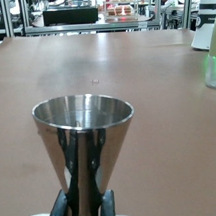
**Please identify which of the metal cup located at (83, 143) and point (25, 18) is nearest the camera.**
The metal cup located at (83, 143), it seems.

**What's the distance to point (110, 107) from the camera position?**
Depth: 13.6cm.

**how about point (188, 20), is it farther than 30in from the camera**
yep

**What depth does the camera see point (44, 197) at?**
34.4cm or so.

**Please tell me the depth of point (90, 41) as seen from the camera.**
Roughly 147.2cm from the viewpoint.

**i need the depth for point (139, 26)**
Around 237.7cm.

